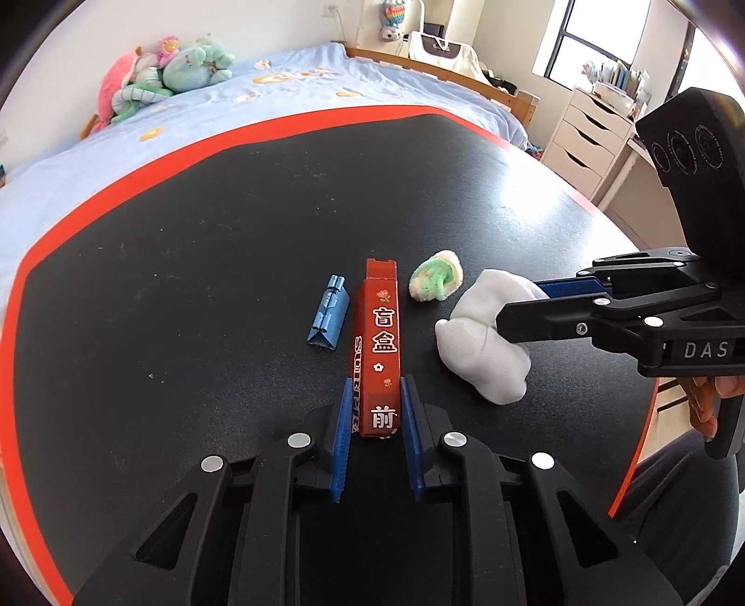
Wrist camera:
How wide is the red box, for grasping purposes? Give it in cm. Tell me briefly.

Probably around 2.2 centimeters.

Please tell me the depth of the red box as seen from the camera. Give it in cm. Tell me briefly.

I'd say 12.8 centimeters.

